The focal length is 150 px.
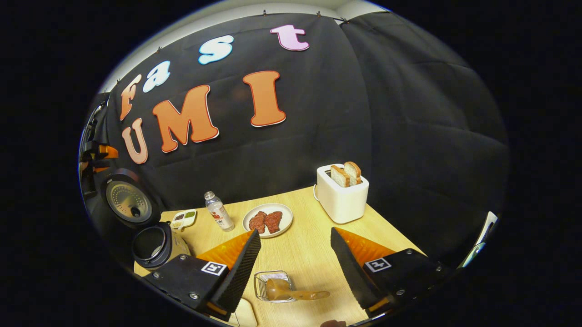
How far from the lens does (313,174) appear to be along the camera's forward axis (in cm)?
78.2

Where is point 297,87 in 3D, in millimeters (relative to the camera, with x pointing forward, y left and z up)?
(588, -21, 420)

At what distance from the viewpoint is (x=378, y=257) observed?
0.070 meters

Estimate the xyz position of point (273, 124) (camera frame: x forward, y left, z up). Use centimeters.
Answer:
(64.0, 8.8, 21.9)

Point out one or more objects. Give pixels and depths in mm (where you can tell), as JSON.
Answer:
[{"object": "rice cooker", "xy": [154, 245]}, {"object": "wooden spoon", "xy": [288, 293]}, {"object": "small divided dish", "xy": [183, 218], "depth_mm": 575}, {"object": "toaster", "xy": [342, 193], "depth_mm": 386}, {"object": "bottle", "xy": [219, 211], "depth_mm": 460}, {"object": "wire chopstick holder", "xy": [262, 287]}]

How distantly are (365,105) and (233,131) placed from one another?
708 mm

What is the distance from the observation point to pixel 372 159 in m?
0.773

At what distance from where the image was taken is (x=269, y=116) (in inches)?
24.51

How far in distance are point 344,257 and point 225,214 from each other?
50.5 cm

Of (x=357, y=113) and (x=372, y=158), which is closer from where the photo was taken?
(x=357, y=113)

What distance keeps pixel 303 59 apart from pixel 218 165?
735 millimetres

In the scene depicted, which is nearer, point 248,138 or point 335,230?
point 335,230

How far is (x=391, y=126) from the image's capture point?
1.922 feet

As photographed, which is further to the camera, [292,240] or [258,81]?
[258,81]

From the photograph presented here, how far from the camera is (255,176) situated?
723mm

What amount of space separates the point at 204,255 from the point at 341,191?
0.373m

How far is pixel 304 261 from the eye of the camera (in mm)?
322

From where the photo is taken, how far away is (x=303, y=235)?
427 mm
